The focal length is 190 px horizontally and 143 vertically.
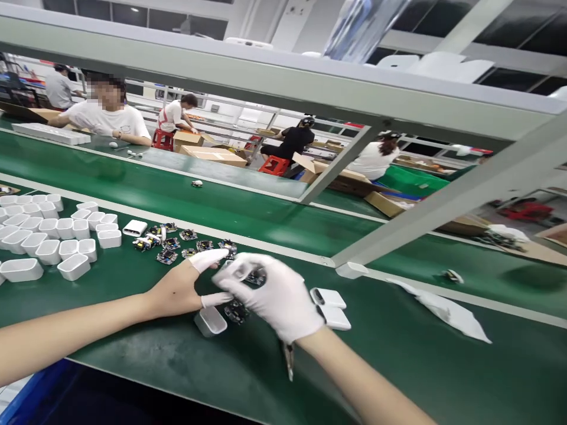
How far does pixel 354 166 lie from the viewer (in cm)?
373.6

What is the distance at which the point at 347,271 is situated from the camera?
0.581 meters

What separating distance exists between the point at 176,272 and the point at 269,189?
810 millimetres

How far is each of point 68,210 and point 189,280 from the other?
0.445 meters

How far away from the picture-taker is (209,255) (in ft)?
0.864

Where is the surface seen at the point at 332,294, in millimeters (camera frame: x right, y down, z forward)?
(88, 219, 460)

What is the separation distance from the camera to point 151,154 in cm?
85.3

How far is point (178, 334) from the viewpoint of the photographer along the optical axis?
244 mm

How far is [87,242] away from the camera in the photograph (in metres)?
0.235

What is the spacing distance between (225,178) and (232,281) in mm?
756

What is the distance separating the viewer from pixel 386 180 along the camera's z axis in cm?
438.8

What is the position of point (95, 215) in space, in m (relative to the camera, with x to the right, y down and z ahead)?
(-0.394, 0.009, 0.292)

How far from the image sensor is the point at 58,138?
21.21 inches

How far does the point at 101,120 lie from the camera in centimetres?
80.7

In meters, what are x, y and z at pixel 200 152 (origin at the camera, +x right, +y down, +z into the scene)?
(-0.654, -0.694, 1.494)
